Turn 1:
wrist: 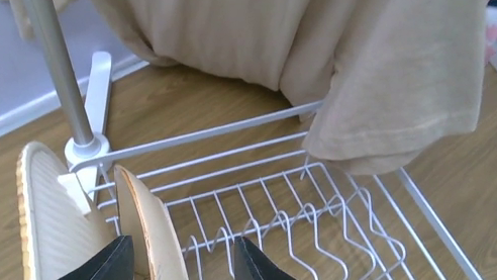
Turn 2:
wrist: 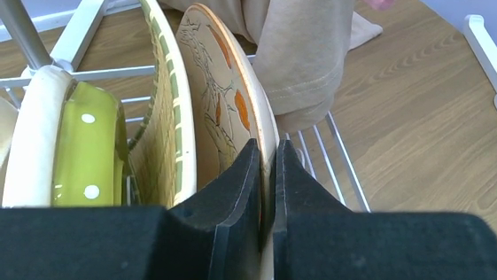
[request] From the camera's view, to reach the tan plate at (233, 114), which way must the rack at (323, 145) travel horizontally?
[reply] Left
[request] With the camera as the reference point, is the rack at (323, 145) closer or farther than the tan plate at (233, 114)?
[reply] Farther
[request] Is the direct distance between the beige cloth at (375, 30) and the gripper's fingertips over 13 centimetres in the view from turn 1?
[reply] Yes
